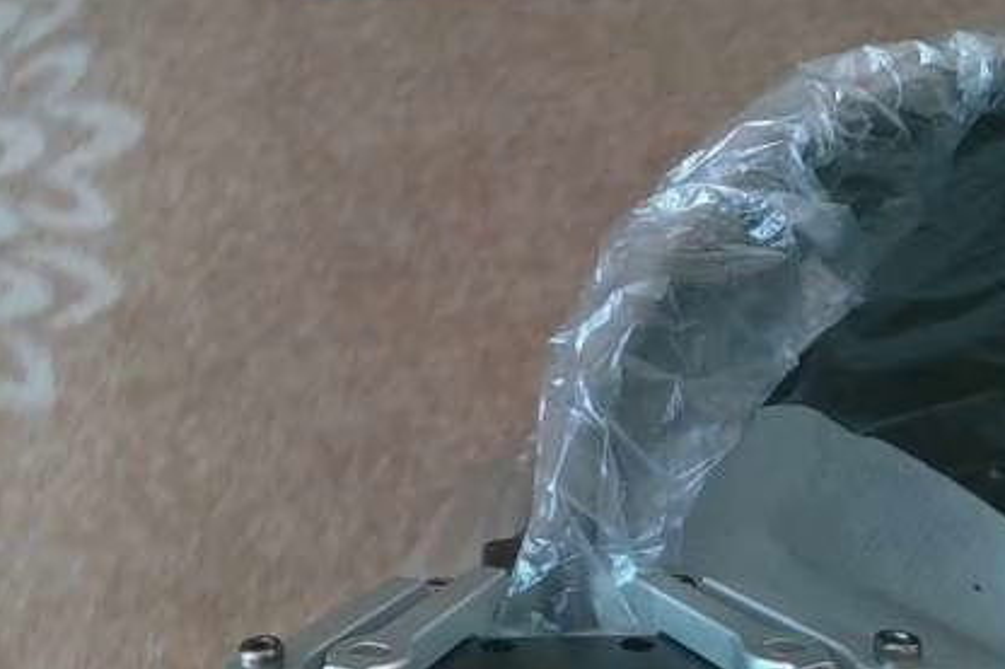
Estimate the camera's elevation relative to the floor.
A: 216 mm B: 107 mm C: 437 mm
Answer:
C
